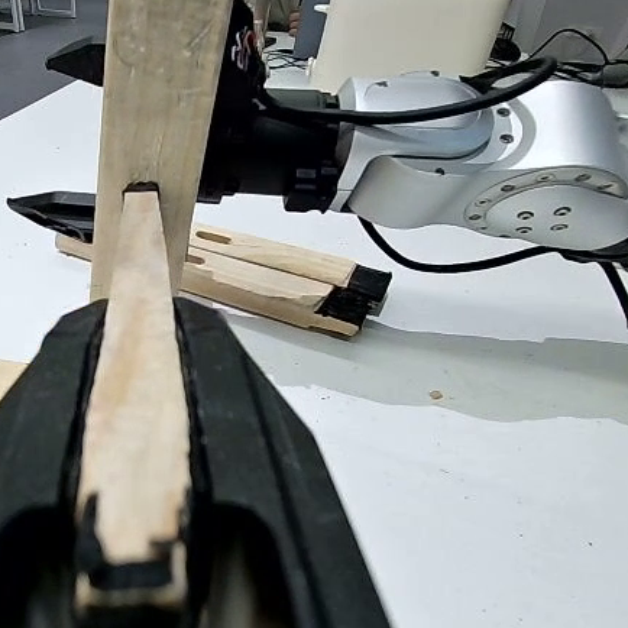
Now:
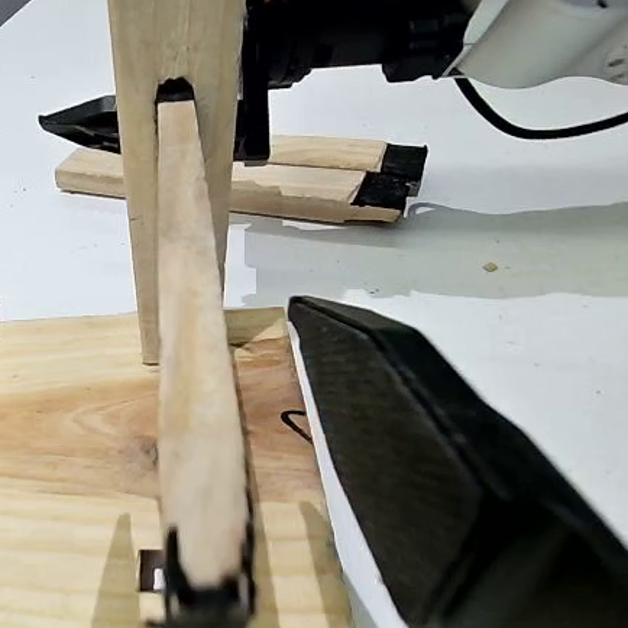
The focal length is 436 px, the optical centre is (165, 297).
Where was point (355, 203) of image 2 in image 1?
[319, 312]
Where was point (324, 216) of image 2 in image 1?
[290, 318]
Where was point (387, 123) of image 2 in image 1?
[360, 247]
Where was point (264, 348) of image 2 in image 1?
hidden
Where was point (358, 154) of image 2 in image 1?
[329, 268]
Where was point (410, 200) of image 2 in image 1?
[369, 318]
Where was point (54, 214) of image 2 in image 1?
[46, 272]
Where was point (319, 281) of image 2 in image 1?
[274, 375]
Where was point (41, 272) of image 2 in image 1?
[20, 323]
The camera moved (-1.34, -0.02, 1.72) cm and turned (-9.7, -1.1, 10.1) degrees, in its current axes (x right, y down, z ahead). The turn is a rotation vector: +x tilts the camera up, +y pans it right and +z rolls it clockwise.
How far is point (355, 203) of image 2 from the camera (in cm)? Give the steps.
Match in image 1: (319, 312)
Lens distortion: small
With the camera's turn undone = (319, 312) rotated by (9.7, 1.1, -10.1) degrees = (324, 209)
Shift in x = 324 - 355 = -31 px
Pixels from centre = 324 - 165 = 159 px
Depth = (focal length · move right - pixels from centre · move ahead) / shift = (436 · (-1.34) - 159 · 1.72) / (-31) = (-584.24 - 273.48) / (-31) = -857.72 / (-31) = 27.7 cm
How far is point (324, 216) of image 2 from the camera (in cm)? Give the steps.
Match in image 1: (290, 318)
Lens distortion: small
With the camera's turn undone = (290, 318) rotated by (9.7, 1.1, -10.1) degrees = (296, 221)
Shift in x = 296 - 324 = -28 px
Pixels from centre = 296 - 165 = 131 px
Depth = (focal length · move right - pixels from centre · move ahead) / shift = (436 · (-1.34) - 131 · 1.72) / (-28) = (-584.24 - 225.32) / (-28) = -809.56 / (-28) = 28.9 cm
